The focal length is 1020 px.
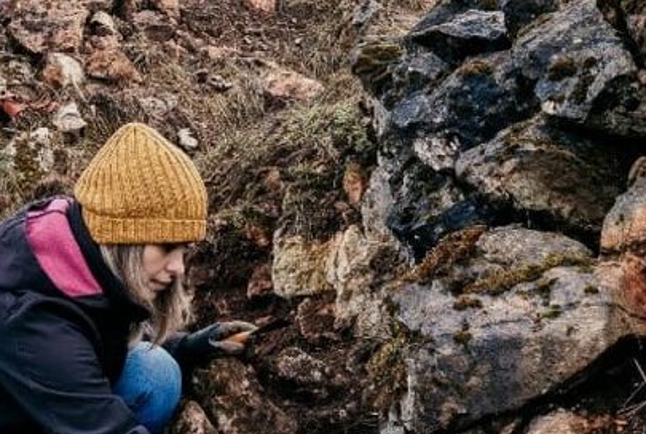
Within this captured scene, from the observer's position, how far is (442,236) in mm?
3046

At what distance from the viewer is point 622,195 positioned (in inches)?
107

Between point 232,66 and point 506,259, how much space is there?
343cm

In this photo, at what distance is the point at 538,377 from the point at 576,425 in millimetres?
145

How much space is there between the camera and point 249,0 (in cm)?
655

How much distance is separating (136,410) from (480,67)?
1.52m

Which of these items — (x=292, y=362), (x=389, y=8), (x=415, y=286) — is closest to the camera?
(x=415, y=286)

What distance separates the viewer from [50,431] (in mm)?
2449

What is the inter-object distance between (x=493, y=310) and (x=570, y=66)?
840mm

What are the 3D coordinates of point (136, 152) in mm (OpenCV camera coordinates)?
(-449, -154, 2461)

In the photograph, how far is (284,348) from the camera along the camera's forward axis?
11.3 ft

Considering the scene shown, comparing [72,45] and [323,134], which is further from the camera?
[72,45]

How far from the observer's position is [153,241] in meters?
2.49

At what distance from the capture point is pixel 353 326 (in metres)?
3.35

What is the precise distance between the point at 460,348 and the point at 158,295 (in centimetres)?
82

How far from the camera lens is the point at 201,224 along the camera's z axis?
256 centimetres

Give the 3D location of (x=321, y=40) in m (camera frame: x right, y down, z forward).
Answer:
(-0.01, -1.01, 5.96)

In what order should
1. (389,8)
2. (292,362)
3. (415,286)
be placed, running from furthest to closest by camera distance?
(389,8) → (292,362) → (415,286)

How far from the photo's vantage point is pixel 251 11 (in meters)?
6.51

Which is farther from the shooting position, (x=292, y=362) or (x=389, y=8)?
(x=389, y=8)

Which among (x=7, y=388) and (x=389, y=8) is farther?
(x=389, y=8)

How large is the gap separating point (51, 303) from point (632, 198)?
1503mm

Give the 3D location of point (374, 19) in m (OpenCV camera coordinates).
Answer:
(0.24, -0.94, 4.97)
